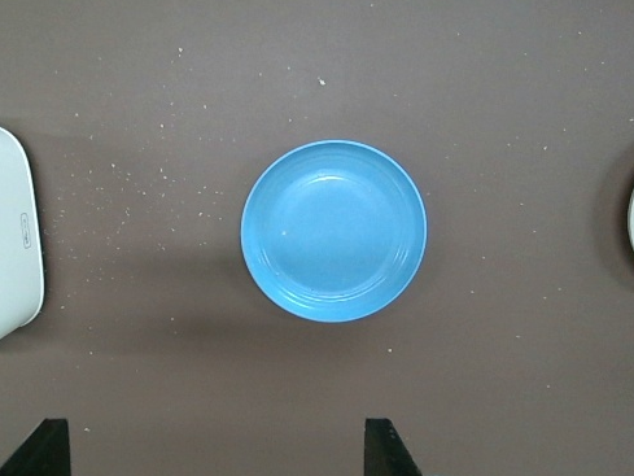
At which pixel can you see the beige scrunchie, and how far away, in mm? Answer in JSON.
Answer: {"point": null, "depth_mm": null}
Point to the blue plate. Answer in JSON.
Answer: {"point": [333, 231]}
